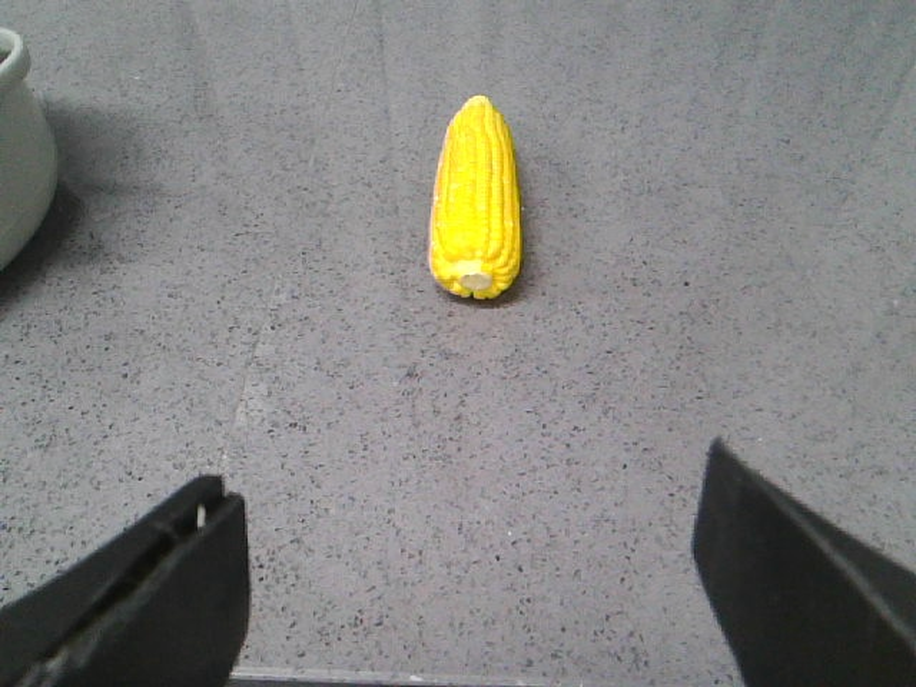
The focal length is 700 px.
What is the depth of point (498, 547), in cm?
30.1
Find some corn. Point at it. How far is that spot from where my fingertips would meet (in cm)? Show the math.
Where the fingertips would meet: at (471, 520), depth ≈ 11.7 cm
Corn: at (475, 222), depth ≈ 37.7 cm
Ahead = object depth - fingertip depth = 37.7 - 11.7 = 26.0 cm
Right of the fingertips ≈ 0.9 cm
Down from the fingertips ≈ -8.8 cm
Distance = √(ahead² + right² + down²) = √(26.0² + 0.9² + (-8.8)²) = 27.5 cm
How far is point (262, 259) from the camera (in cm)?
42.0
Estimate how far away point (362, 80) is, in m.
0.561
